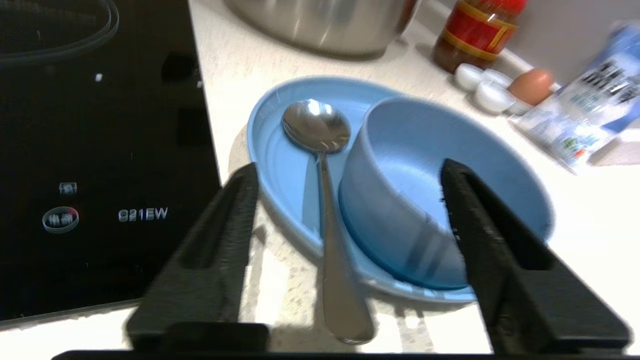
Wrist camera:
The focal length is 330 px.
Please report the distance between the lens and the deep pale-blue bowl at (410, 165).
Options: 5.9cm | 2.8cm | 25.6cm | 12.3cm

25.6cm

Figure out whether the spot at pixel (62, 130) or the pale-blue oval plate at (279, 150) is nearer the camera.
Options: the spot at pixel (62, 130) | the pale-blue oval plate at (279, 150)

the spot at pixel (62, 130)

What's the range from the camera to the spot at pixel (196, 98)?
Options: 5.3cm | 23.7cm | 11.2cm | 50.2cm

23.7cm

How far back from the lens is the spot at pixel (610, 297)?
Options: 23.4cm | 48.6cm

23.4cm

